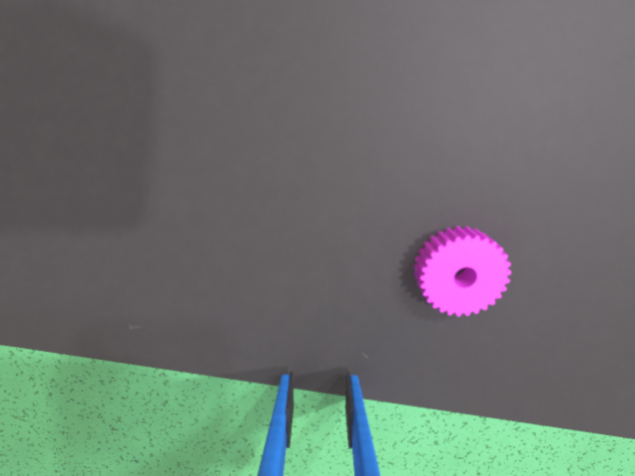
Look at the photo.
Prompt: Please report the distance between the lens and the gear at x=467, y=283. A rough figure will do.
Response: ~9 centimeters.

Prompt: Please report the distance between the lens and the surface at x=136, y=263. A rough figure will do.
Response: ~10 centimeters.

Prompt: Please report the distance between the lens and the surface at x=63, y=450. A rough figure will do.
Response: ~13 centimeters.

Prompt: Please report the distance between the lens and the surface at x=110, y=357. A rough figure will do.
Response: ~11 centimeters.

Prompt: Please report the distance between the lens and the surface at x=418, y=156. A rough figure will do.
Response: ~9 centimeters.

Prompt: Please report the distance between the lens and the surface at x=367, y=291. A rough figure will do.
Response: ~10 centimeters.

